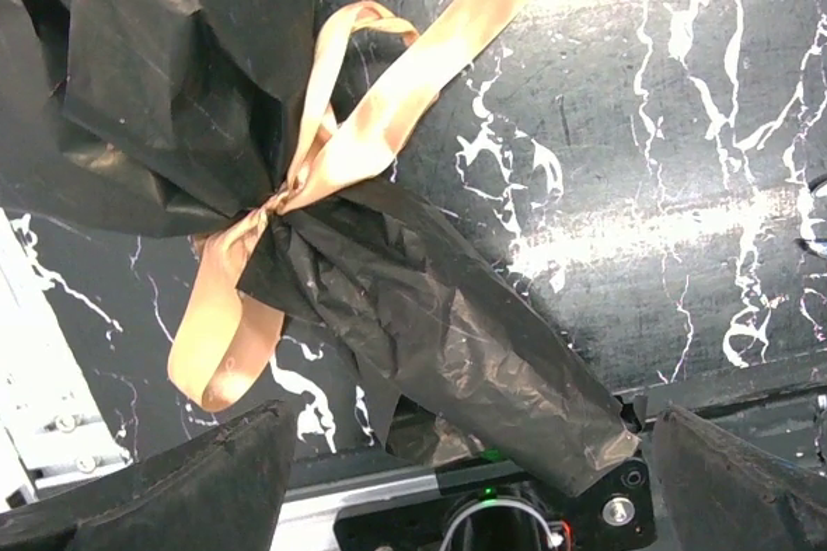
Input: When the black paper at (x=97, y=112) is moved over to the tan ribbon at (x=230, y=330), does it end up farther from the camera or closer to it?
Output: farther
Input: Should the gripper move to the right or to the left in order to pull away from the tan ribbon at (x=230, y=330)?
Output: right
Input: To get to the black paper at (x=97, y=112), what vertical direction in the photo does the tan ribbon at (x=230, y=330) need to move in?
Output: up
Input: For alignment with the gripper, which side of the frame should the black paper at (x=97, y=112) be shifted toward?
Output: right
